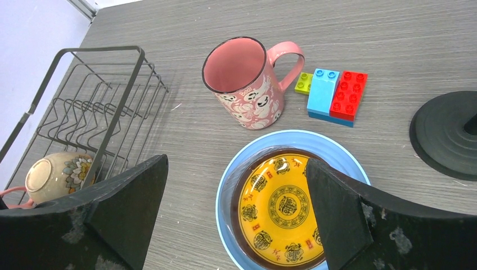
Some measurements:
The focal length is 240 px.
Looking at the pink mug at (239, 77) and the yellow patterned plate at (274, 221), the one lying farther from the gripper's fingertips is the pink mug.
Horizontally, the light blue plate at (304, 140) falls on this side of the gripper in the photo: right
Looking at the image, the yellow patterned plate at (274, 221) is positioned relative to the light blue plate at (304, 140) in this vertical direction: down.
